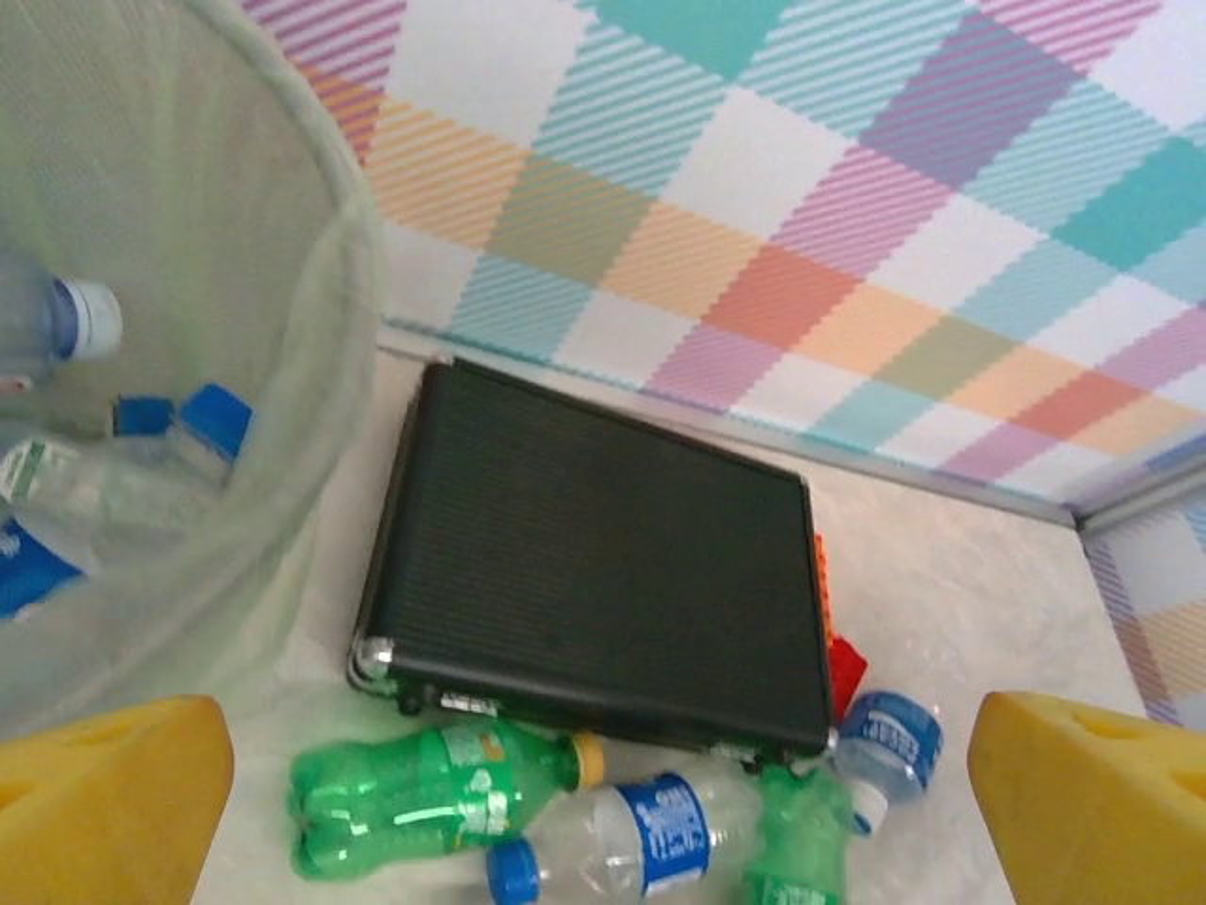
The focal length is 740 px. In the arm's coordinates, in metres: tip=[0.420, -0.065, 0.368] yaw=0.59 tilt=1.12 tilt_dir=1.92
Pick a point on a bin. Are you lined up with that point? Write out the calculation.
Bin: pixel (178, 170)
Spot straight below the gripper: (281, 897)
Offset right in the image ≈ -0.103 m
Offset up in the image ≈ 0.199 m
Image right, in the arm's axes = (cos(yaw), sin(yaw)) = (cos(0.59), sin(0.59)) = (0.831, 0.556)
Image up, in the arm's axes = (-sin(yaw), cos(yaw)) = (-0.556, 0.831)
Move = offset right · image right + offset up · image up = -0.103 · (0.831, 0.556) + 0.199 · (-0.556, 0.831) = (-0.196, 0.108) m
Goal = tip + move = (0.420, -0.065) + (-0.196, 0.108) = (0.224, 0.043) m
Distance to move = √((-0.196)² + 0.108²) = 0.224 m
Lined up (within 0.02 m)? 0.224 ≥ 0.02, so no
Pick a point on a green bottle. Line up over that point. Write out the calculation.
Green bottle: pixel (428, 792)
Spot straight below the gripper: (281, 897)
Offset right in the image ≈ 0.055 m
Offset up in the image ≈ 0.045 m
Image right, in the arm's axes = (cos(yaw), sin(yaw)) = (cos(0.59), sin(0.59)) = (0.831, 0.556)
Image up, in the arm's axes = (-sin(yaw), cos(yaw)) = (-0.556, 0.831)
Move = offset right · image right + offset up · image up = 0.055 · (0.831, 0.556) + 0.045 · (-0.556, 0.831) = (0.021, 0.068) m
Goal = tip + move = (0.420, -0.065) + (0.021, 0.068) = (0.441, 0.003) m
Distance to move = √(0.021² + 0.068²) = 0.071 m
Lined up already (within 0.02 m)? 0.071 ≥ 0.02, so no
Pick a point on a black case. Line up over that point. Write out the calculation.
Black case: pixel (585, 566)
Spot straight below the gripper: (281, 897)
Offset right in the image ≈ 0.131 m
Offset up in the image ≈ 0.174 m
Image right, in the arm's axes = (cos(yaw), sin(yaw)) = (cos(0.59), sin(0.59)) = (0.831, 0.556)
Image up, in the arm's axes = (-sin(yaw), cos(yaw)) = (-0.556, 0.831)
Move = offset right · image right + offset up · image up = 0.131 · (0.831, 0.556) + 0.174 · (-0.556, 0.831) = (0.012, 0.217) m
Goal = tip + move = (0.420, -0.065) + (0.012, 0.217) = (0.432, 0.152) m
Distance to move = √(0.012² + 0.217²) = 0.217 m
Lined up already (within 0.02 m)? 0.217 ≥ 0.02, so no
